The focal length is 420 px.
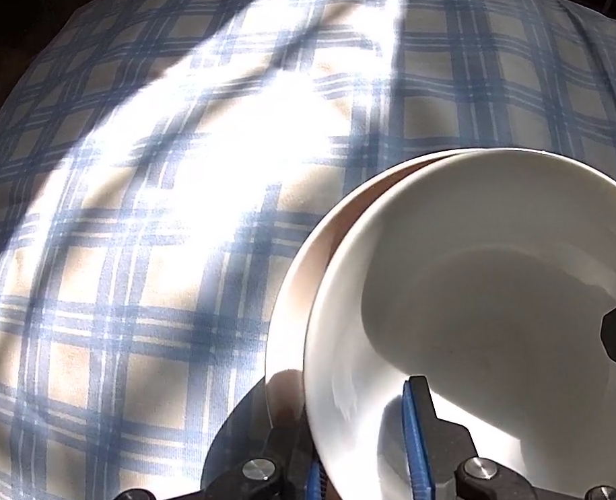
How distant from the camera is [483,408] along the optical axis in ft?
0.413

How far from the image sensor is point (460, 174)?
101mm

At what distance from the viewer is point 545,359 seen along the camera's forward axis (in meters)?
0.121

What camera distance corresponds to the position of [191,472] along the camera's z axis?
0.152 m

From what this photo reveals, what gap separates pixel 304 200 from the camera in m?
0.196

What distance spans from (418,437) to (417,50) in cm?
23.3

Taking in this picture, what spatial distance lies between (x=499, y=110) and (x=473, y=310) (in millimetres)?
136

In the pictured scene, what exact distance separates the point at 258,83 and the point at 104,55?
0.154 metres

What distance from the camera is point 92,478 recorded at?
15.4cm

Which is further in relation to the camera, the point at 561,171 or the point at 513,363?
the point at 513,363

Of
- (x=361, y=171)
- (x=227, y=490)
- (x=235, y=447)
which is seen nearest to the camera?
(x=227, y=490)

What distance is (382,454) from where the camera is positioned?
0.334ft

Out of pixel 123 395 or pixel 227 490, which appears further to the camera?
pixel 123 395

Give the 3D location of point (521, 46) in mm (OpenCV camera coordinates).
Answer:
(137, -142, 230)

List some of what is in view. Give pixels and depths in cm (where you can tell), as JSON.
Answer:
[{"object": "white dish", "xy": [509, 303], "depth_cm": 12.4}, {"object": "brown-sided dish", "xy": [324, 250]}]

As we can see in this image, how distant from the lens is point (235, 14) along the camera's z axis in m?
0.277

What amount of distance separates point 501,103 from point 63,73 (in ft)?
1.124

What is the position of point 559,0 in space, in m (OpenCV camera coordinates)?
(0.214, -0.235, 0.275)
